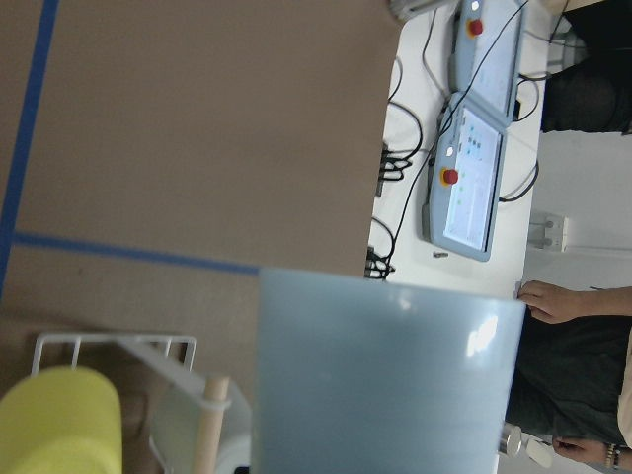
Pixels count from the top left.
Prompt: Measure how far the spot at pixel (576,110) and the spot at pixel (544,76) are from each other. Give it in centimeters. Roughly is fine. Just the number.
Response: 20

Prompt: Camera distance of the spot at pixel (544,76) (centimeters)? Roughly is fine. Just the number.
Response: 116

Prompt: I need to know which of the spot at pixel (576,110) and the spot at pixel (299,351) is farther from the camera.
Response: spot at pixel (576,110)

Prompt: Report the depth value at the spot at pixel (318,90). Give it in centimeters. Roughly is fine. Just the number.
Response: 54

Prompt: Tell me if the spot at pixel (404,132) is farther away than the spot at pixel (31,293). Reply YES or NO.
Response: YES

